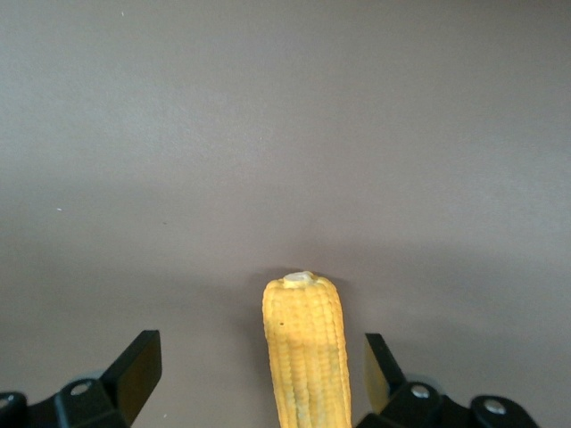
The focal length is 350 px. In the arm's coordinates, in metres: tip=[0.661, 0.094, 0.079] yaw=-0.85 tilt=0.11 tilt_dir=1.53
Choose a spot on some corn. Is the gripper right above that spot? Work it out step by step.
Corn: at (302, 303)
Going straight down, the gripper lands at: (273, 315)
Offset right in the image: about 0.017 m
Offset up in the image: about 0.007 m
Image right, in the arm's axes = (cos(yaw), sin(yaw)) = (cos(-0.85), sin(-0.85)) = (0.660, -0.751)
Image up, in the arm's axes = (-sin(yaw), cos(yaw)) = (0.751, 0.660)
Move = offset right * image right + offset up * image up = 0.017 * (0.660, -0.751) + 0.007 * (0.751, 0.660) = (0.016, -0.008) m
Target = tip + move = (0.661, 0.094) + (0.016, -0.008) = (0.677, 0.086) m
Distance to move = sqrt(0.016^2 + (-0.008)^2) = 0.018 m
Lined up (within 0.02 m)? 0.018 < 0.02, so yes
